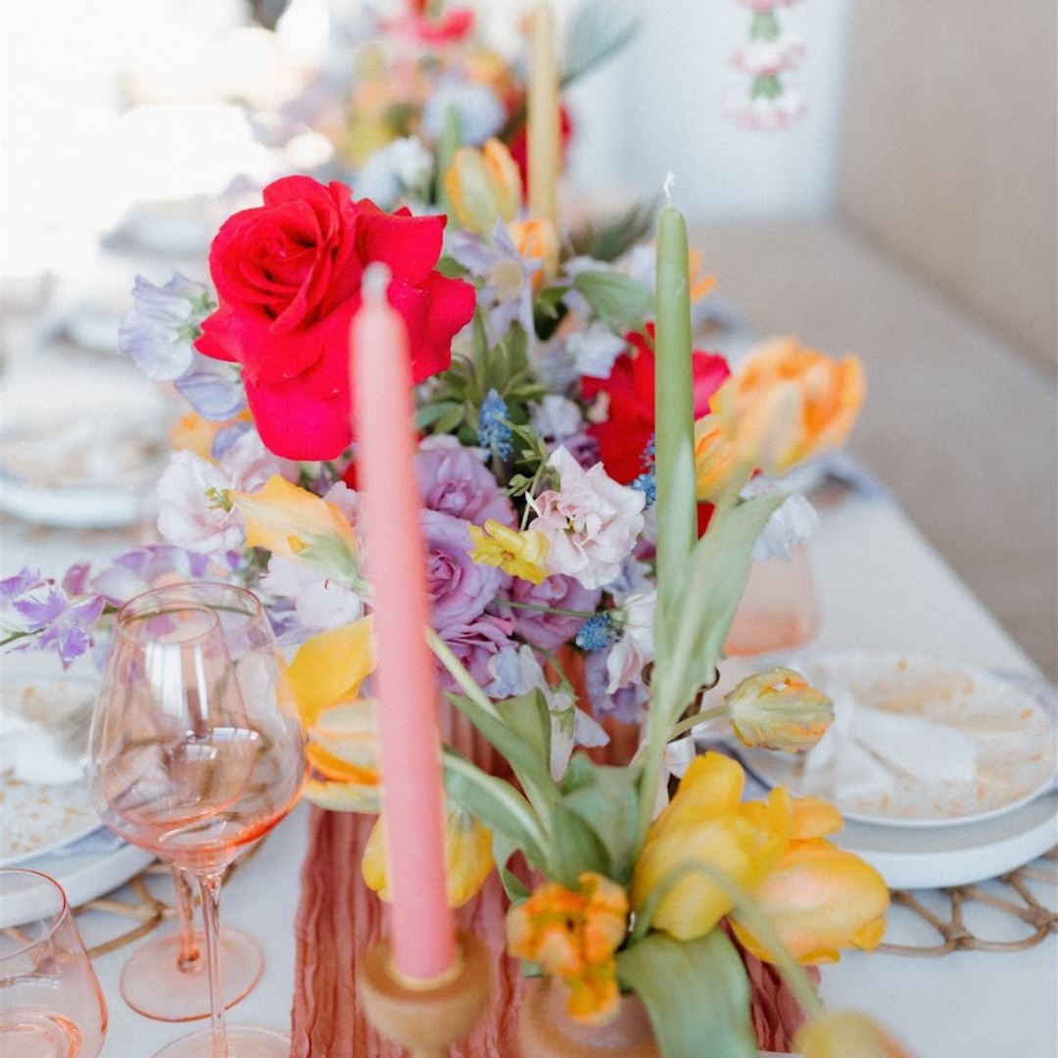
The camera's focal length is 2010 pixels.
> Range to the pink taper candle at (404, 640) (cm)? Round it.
70 cm.
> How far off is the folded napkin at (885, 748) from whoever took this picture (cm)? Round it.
121 cm.
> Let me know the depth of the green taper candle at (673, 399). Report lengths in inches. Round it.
34 in.
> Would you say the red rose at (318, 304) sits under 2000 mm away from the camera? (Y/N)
Y.
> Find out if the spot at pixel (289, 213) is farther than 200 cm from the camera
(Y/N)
N.
